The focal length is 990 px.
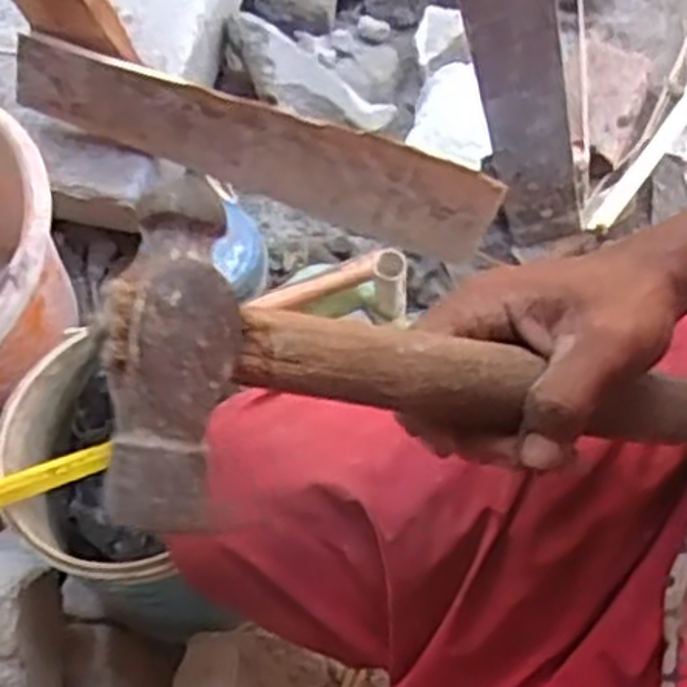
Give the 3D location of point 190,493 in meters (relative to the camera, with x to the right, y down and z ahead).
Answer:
(-0.042, 0.042, 0.273)

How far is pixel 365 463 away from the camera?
1.561 feet

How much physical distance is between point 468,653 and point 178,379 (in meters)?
0.28

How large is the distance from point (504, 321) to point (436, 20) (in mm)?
649

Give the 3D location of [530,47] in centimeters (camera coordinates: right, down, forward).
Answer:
(12.3, -19.2, 66.8)

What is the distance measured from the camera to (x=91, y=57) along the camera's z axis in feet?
2.62

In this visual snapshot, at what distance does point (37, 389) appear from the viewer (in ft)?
2.19

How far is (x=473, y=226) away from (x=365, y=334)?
1.698ft

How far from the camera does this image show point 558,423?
0.35m

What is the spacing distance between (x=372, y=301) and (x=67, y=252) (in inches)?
11.74

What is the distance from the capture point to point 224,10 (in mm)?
908

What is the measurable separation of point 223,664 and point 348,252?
0.40 m

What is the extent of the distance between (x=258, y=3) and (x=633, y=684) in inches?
28.62

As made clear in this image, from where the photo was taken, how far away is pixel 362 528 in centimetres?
47.7

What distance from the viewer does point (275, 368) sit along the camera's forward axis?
299mm

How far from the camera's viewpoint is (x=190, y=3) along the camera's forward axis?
0.88 m

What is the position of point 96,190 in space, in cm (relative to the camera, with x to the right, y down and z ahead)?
(-20.6, -12.5, 84.9)

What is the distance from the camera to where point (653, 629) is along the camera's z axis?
1.548 ft
